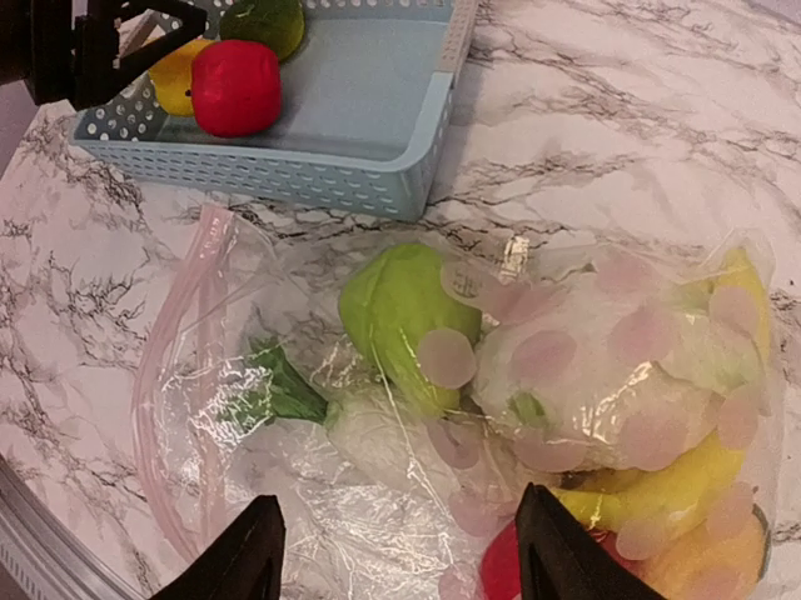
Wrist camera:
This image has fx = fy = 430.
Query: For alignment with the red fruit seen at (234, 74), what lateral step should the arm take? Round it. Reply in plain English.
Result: 11cm to the left, roughly.
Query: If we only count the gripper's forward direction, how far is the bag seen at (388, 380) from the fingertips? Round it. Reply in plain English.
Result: Still 9cm.
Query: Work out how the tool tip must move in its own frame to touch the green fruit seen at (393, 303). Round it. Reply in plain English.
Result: The green fruit seen at (393, 303) is 0cm to the left, 0cm up and 10cm forward.
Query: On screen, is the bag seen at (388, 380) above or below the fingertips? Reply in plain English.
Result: The bag seen at (388, 380) appears above the fingertips in the frame.
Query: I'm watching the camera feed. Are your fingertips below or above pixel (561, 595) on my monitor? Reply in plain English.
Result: In the picture, the fingertips are above pixel (561, 595).
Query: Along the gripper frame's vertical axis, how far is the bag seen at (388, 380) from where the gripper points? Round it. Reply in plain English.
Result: In the end effector's frame, the vertical correction needed to align with the bag seen at (388, 380) is 3cm down.
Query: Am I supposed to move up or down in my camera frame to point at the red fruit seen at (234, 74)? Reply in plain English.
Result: Needs to go up.
